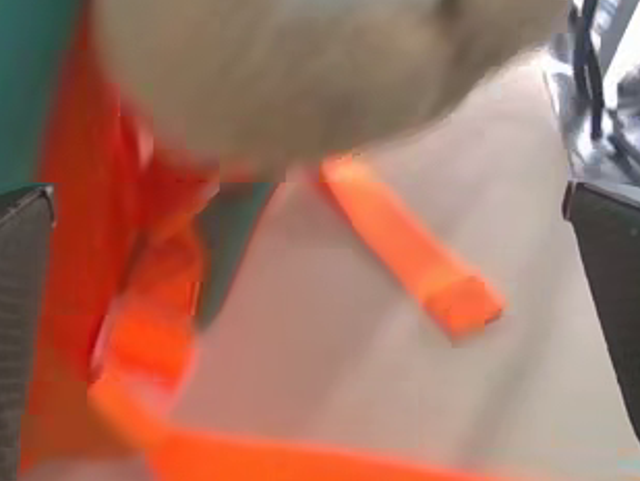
Which is the more faraway one, point 324,23 or point 394,224?
Answer: point 394,224
Which is the more faraway one, point 220,276 or point 340,92?
Answer: point 220,276
Which is the more faraway one, point 259,127 or point 5,253?
Answer: point 259,127
Give me the depth of point 415,104. Round it.
Answer: 5 inches
